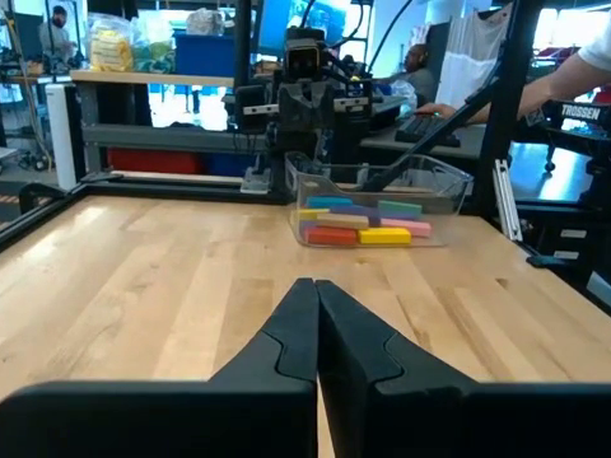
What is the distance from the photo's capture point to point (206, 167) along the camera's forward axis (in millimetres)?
2702

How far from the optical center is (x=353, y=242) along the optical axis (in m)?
0.595

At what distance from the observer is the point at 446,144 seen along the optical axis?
3.513 feet

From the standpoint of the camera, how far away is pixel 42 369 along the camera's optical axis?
0.308 meters

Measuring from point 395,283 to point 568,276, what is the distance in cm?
25.0

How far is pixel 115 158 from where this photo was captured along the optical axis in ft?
8.707

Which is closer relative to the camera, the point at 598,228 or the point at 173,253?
the point at 173,253

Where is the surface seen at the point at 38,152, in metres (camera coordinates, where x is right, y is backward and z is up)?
(-2.639, -3.870, 0.764)

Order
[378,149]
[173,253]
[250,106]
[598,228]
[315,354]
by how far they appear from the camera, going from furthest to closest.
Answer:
[378,149]
[598,228]
[250,106]
[173,253]
[315,354]

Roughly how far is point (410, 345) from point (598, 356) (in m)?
0.429

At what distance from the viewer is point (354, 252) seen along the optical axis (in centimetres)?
56.9

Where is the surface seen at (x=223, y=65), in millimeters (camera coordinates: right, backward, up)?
(-511, -2520, 1012)

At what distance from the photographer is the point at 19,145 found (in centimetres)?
396.9

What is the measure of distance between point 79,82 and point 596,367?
2.819m

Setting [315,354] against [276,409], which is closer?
[276,409]

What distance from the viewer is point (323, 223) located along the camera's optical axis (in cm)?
59.7

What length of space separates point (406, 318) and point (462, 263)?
0.180 m

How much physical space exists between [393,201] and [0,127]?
4576 millimetres

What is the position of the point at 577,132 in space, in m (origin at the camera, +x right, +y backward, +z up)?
(0.552, -0.880, 0.196)

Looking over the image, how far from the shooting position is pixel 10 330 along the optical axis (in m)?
0.347

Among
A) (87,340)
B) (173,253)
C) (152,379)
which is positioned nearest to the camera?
(152,379)

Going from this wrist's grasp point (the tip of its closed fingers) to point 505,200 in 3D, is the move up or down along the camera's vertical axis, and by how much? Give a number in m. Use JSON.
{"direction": "up", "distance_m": 0.068}

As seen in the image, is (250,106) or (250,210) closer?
(250,106)

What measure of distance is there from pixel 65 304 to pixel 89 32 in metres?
2.598

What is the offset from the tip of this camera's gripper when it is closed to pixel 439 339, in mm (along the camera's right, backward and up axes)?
(126, -294, -86)

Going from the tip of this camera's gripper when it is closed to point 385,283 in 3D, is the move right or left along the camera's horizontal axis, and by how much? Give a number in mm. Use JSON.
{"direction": "right", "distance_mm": 92}

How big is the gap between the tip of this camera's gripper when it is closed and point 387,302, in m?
0.364
